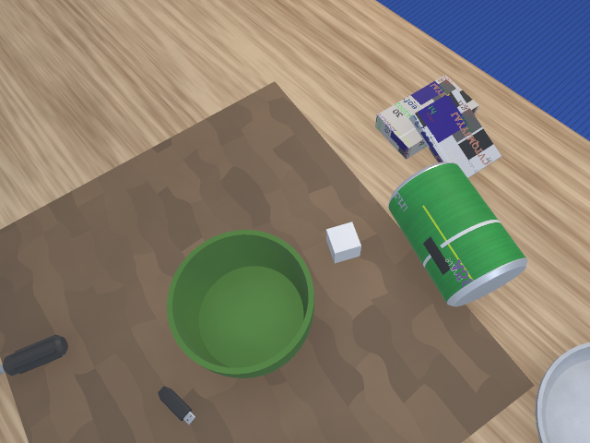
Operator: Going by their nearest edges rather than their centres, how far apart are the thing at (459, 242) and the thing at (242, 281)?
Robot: ~97 mm
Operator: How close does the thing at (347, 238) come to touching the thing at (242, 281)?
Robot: ~35 mm
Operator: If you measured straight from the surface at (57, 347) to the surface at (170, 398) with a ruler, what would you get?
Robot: ~112 mm
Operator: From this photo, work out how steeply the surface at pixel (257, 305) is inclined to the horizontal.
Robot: ~0 degrees
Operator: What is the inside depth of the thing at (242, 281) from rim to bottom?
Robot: ~58 mm
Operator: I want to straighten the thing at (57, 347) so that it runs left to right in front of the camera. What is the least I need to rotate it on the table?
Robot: ~23 degrees
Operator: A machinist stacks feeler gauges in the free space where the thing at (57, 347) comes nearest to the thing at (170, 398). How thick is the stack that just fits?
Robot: ~95 mm
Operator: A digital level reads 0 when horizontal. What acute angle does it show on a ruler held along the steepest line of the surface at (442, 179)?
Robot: ~3 degrees
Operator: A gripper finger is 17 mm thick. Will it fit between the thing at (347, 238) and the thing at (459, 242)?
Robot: yep
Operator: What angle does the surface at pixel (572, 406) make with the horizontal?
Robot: ~0 degrees
